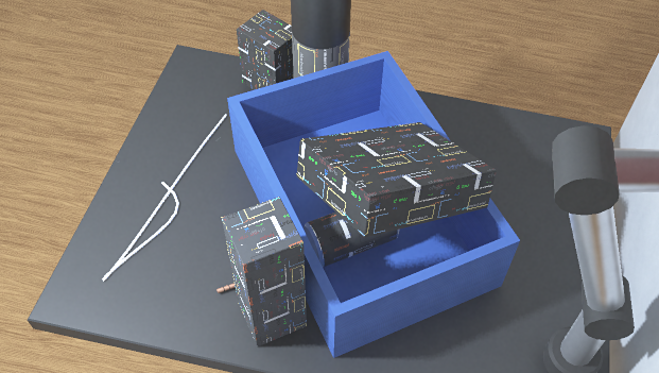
Is pixel [341, 97] or is the box at pixel [267, 269] the farther one from the camera?
pixel [341, 97]
Need to know the nearer one: pixel [592, 55] or pixel [544, 182].
pixel [544, 182]
Does pixel [428, 315] lie beyond 2000 millimetres of the camera? Return a boolean.
false
Is it pixel [617, 84] or the bottle at pixel [319, 11] that's closer to the camera?
the bottle at pixel [319, 11]
Work out how far pixel [413, 321] is from the camera's viewpoint. Measure in mm.
965 millimetres
What's the camera's distance to pixel [342, 304] (mm)?
856 millimetres
How far is the bottle at pixel [319, 11] to the box at pixel [267, 269] (mm)?
394 millimetres
